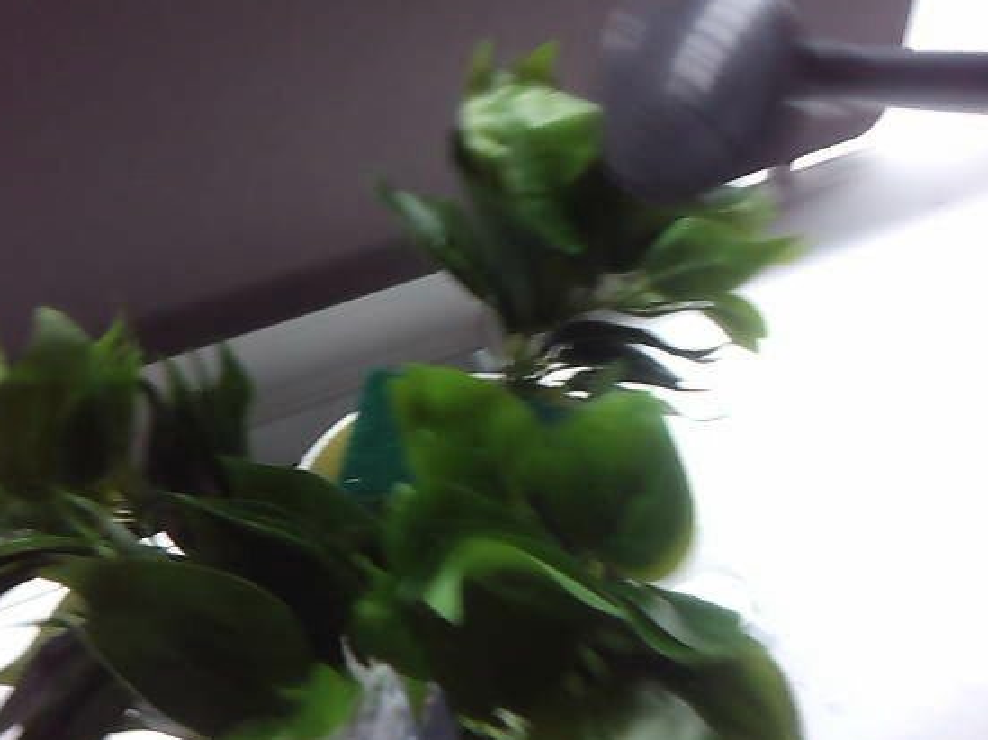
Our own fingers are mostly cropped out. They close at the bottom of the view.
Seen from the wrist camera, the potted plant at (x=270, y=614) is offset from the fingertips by 4.8 cm left.
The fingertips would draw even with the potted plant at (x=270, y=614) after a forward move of 9.3 cm.
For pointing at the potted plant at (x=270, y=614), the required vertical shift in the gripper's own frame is down.
